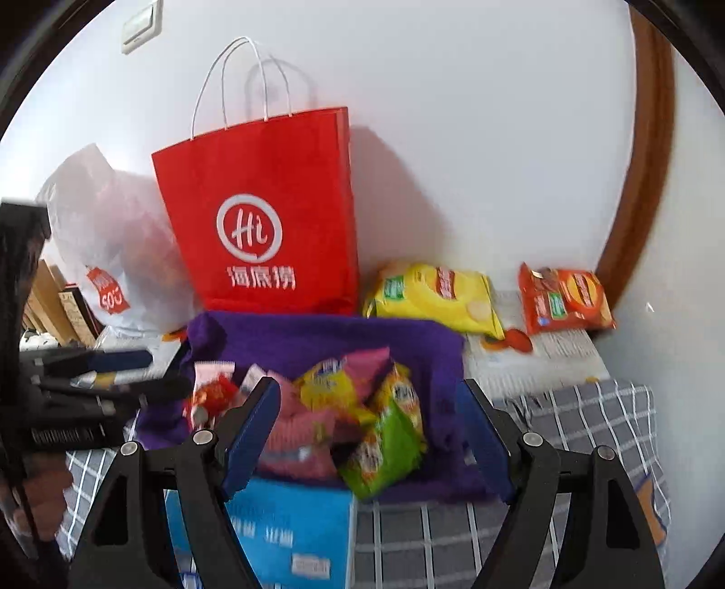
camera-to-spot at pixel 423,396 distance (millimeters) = 281
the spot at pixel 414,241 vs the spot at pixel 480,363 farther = spot at pixel 414,241
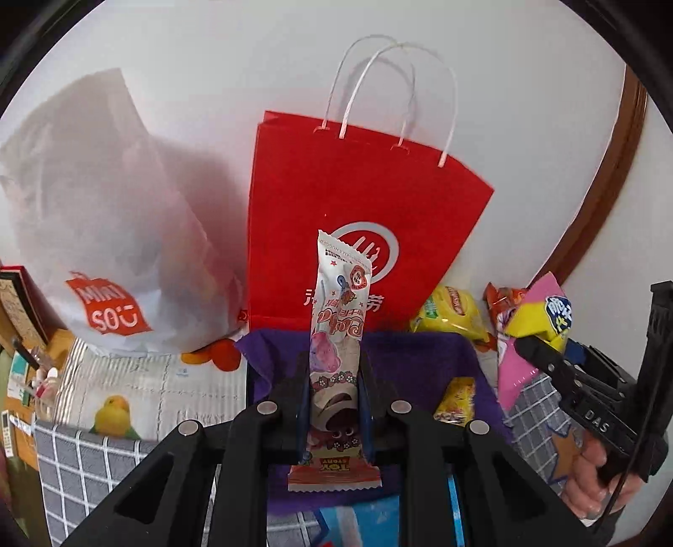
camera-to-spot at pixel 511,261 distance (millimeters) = 471
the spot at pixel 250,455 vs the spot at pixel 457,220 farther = spot at pixel 457,220
